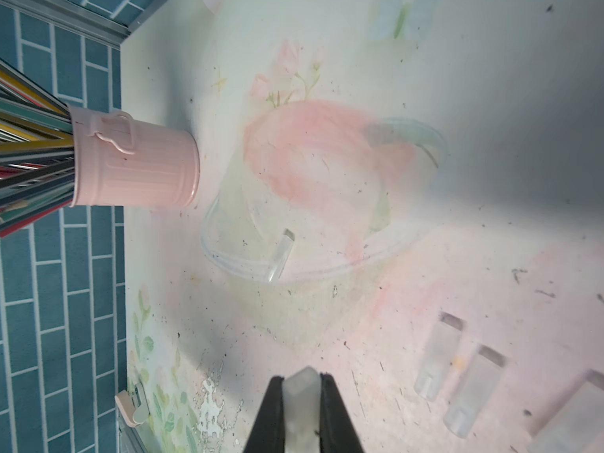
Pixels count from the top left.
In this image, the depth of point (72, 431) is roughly 53.5 centimetres.
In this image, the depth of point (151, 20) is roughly 38.9 centimetres.
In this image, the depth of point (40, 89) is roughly 22.5 centimetres.
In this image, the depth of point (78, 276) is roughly 50.8 centimetres.
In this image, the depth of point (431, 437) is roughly 16.0 centimetres.
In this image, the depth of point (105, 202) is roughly 26.7 centimetres.
